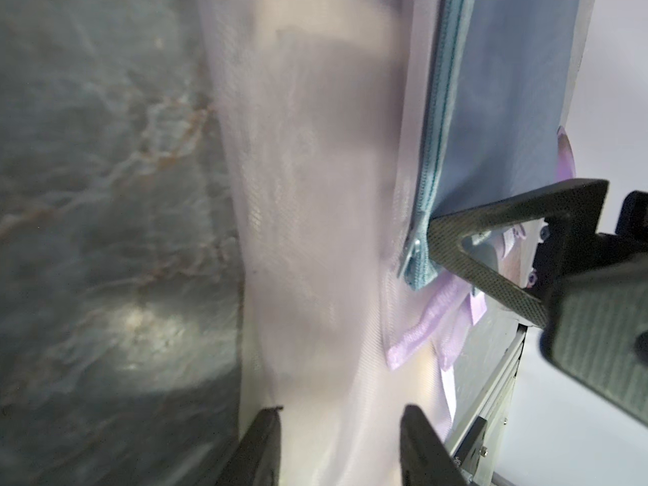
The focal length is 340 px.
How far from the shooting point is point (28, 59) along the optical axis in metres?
0.04

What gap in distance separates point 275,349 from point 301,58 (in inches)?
2.78

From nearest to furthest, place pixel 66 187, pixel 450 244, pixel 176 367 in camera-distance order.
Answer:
pixel 66 187 < pixel 176 367 < pixel 450 244

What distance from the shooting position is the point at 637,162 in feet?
1.29

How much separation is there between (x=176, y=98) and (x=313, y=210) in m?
0.04

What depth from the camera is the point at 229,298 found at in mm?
80

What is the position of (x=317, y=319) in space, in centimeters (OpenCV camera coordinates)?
(-0.2, 2.3, 10.8)

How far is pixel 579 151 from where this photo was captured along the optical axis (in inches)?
16.55

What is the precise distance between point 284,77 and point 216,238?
0.119ft

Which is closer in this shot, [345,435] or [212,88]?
[212,88]

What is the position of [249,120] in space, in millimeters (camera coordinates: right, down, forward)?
(-16, -24, 72)

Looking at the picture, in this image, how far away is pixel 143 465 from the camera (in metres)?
0.07

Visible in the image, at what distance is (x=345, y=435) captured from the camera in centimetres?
14.1

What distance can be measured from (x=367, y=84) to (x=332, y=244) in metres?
0.04

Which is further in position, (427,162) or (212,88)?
(427,162)

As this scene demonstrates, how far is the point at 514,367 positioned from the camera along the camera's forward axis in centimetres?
53.3

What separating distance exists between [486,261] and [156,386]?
5.43 inches

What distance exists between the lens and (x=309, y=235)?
0.10 metres

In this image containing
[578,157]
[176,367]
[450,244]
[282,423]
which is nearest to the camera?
[176,367]

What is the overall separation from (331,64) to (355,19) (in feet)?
0.04

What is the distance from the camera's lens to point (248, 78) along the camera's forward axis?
6.9cm

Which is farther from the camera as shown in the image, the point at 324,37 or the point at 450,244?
the point at 450,244

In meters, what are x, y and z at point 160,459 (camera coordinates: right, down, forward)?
(-0.036, 0.045, 0.077)
